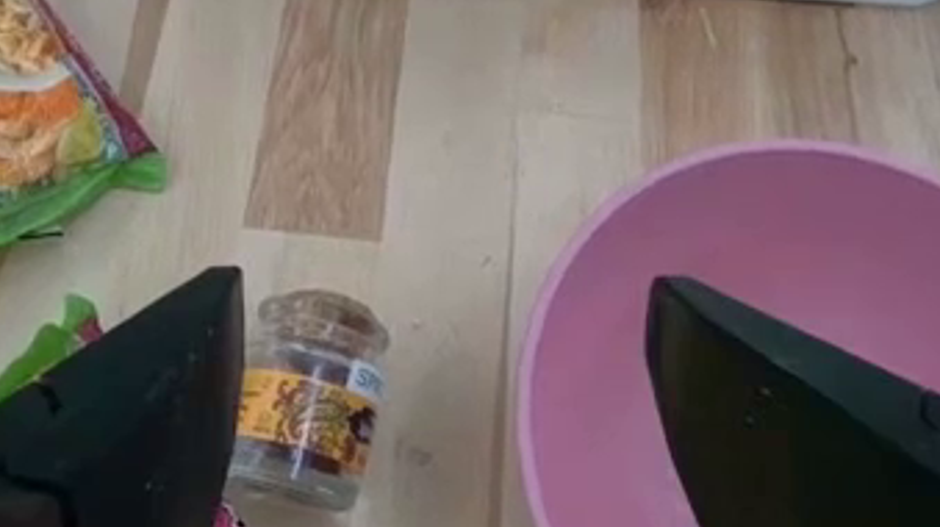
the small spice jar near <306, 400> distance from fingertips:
14 centimetres
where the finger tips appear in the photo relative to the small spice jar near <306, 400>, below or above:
above
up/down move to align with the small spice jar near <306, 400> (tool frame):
9 centimetres down
